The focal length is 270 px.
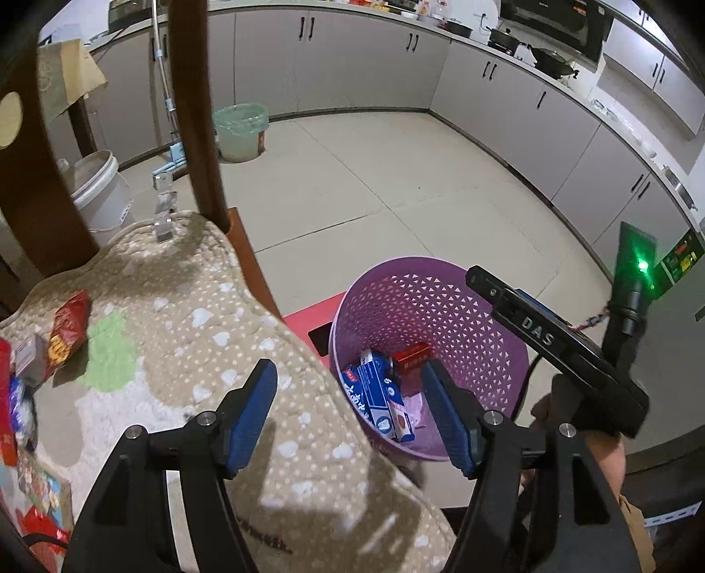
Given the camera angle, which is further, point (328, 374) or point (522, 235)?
point (522, 235)

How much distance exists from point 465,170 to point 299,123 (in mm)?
990

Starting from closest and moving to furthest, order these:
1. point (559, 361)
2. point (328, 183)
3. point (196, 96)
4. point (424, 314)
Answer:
point (559, 361)
point (196, 96)
point (424, 314)
point (328, 183)

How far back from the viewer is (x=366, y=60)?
1.200 m

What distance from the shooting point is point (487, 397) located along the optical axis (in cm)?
27.9

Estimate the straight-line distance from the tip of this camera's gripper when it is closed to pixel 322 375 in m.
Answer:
0.063

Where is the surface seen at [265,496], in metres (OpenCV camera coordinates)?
(-0.056, 0.135, 0.137)

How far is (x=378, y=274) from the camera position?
0.947ft

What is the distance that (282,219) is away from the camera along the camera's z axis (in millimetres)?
881

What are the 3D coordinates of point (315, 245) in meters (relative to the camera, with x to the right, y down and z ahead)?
(-0.111, -0.151, 0.843)

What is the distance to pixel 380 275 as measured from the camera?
0.958ft

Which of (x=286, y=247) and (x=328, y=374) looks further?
(x=286, y=247)

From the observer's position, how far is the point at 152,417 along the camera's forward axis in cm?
14.9

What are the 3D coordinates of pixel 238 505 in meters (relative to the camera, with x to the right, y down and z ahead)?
(-0.076, 0.143, 0.129)

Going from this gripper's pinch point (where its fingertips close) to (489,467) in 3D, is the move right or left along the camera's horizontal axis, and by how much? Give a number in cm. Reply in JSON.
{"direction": "right", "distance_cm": 3.6}

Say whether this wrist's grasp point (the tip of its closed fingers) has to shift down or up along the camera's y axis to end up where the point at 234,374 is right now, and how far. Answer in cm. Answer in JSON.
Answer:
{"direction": "down", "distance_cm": 2.5}

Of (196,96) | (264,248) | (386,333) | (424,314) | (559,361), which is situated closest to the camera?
(559,361)

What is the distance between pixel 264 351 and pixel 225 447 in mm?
131

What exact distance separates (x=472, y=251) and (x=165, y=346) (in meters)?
1.013

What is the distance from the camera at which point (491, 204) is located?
1.185m

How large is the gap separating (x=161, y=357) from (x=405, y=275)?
26.6 centimetres

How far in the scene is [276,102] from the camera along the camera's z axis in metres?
1.203

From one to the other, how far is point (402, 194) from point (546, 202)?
112.3 cm

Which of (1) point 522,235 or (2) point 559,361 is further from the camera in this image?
(1) point 522,235

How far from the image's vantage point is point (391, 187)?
3.564 ft

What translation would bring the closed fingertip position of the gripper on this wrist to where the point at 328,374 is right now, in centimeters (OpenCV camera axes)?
(-1.5, 2.3, 5.6)

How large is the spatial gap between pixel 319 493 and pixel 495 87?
2093 mm
